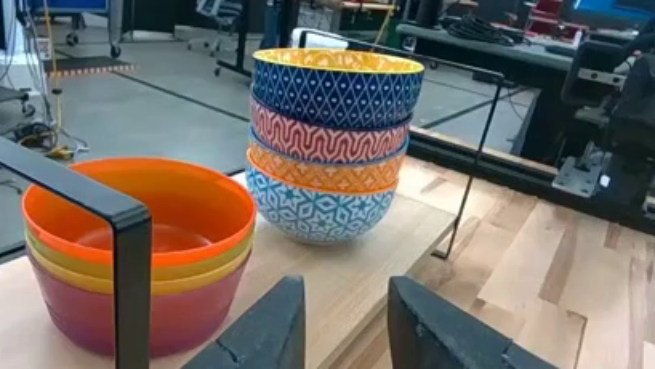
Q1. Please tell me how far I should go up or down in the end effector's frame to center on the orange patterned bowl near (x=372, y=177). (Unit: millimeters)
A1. down by 46

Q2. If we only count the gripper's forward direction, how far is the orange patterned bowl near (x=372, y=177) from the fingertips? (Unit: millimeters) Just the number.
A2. 246

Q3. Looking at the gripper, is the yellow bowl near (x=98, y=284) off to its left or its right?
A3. left

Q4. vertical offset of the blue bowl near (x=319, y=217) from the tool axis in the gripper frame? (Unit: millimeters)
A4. down by 74

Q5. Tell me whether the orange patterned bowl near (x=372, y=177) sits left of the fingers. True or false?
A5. false

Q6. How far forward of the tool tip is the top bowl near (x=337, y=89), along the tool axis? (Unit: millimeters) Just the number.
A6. 233

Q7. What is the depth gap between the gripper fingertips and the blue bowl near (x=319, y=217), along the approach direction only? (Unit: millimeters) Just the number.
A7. 241

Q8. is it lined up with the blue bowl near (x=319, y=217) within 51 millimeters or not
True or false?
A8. false

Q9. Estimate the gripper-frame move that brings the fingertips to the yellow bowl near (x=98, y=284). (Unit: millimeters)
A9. left by 104, down by 59 and forward by 115

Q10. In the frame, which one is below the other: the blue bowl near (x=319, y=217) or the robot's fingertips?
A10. the robot's fingertips

